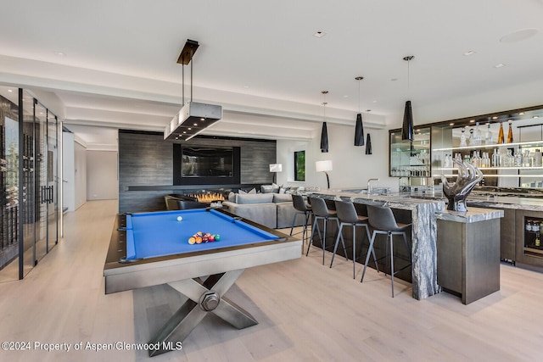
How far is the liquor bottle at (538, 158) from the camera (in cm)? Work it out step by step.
Edges: (537, 148), (537, 167)
True span ≈ 32.0 cm
Apparent span = 167 - 148 = 19 px
Focal length ≈ 290 px
Depth = focal length * true span / apparent span = 290 * 32.0 / 19 = 488.4 cm
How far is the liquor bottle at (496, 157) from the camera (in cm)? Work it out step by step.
Edges: (496, 148), (496, 167)
True span ≈ 35.3 cm
Apparent span = 167 - 148 = 19 px
Depth = focal length * true span / apparent span = 290 * 35.3 / 19 = 538.8 cm
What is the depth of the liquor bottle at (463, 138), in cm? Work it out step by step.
Edges: (462, 128), (463, 146)
True span ≈ 38.0 cm
Apparent span = sqrt((463 - 462)^2 + (146 - 128)^2) = 18 px
Depth = focal length * true span / apparent span = 290 * 38.0 / 18 = 612.2 cm
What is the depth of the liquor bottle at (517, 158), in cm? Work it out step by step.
Edges: (516, 147), (518, 167)
True span ≈ 35.3 cm
Apparent span = sqrt((518 - 516)^2 + (167 - 147)^2) = 20 px
Depth = focal length * true span / apparent span = 290 * 35.3 / 20 = 511.9 cm
